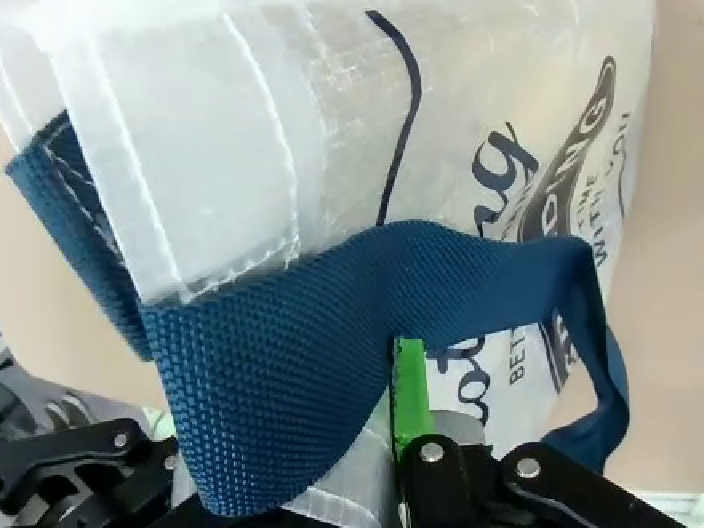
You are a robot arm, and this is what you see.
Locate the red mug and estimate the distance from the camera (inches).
not found
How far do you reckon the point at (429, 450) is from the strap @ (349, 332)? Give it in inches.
1.1
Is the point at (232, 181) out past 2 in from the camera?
yes
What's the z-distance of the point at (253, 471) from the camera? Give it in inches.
3.4
